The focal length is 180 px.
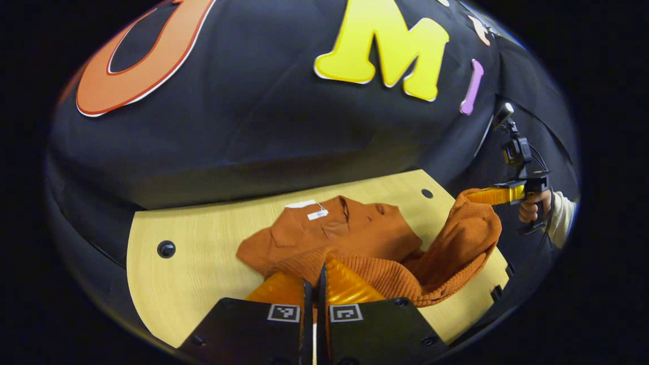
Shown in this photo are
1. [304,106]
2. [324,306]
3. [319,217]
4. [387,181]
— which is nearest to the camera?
[324,306]

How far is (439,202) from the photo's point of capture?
2.073 ft

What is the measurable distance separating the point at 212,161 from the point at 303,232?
0.877ft

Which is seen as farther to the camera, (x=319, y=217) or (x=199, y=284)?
(x=319, y=217)

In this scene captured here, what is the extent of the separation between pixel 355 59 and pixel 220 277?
1.718ft

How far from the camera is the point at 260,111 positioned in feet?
0.819

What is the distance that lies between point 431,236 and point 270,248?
1.588 ft

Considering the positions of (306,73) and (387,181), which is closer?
(306,73)

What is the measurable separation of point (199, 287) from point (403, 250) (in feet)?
1.641

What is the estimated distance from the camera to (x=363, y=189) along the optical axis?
577mm

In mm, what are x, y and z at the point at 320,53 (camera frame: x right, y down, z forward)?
(-3, -222, 205)

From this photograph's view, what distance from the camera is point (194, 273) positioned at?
26.1 cm

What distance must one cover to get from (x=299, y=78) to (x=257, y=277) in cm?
41.2

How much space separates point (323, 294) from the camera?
0.080 meters

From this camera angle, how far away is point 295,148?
340 mm

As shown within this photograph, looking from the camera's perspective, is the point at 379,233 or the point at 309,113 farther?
the point at 379,233

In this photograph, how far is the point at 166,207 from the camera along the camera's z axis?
1.047ft

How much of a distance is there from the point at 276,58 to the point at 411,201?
0.622 metres

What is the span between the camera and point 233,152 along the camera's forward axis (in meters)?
0.288

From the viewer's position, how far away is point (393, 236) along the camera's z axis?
0.449m

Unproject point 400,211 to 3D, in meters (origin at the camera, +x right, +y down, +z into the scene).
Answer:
(0.249, 0.107, 0.542)

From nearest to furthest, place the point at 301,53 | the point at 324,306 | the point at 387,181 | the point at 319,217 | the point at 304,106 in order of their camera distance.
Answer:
the point at 324,306
the point at 301,53
the point at 304,106
the point at 319,217
the point at 387,181

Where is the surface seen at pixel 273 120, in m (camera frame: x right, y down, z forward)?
(-0.084, -0.118, 0.274)
